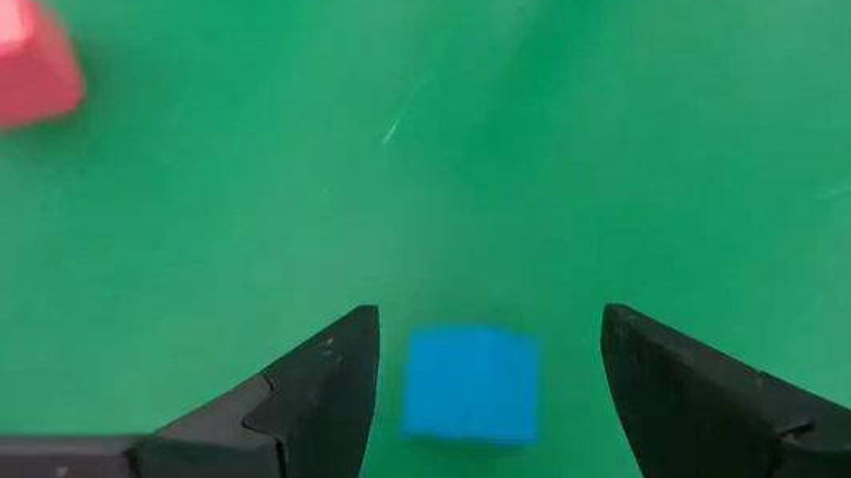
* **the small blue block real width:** 3.6 centimetres
